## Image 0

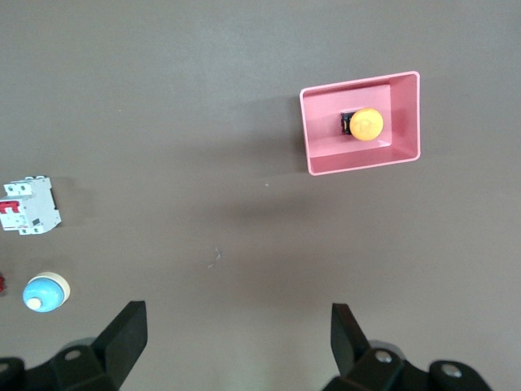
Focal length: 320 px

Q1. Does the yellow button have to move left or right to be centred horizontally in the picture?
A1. Left.

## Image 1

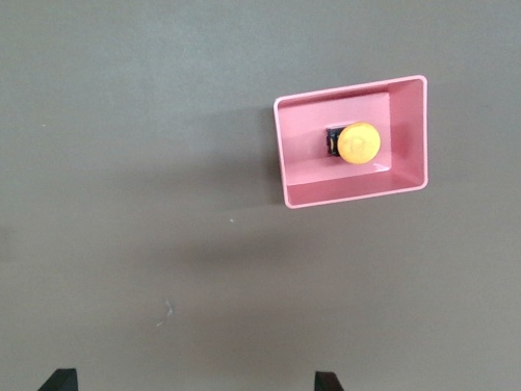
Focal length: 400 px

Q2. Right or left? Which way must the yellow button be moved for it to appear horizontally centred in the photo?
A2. Left.

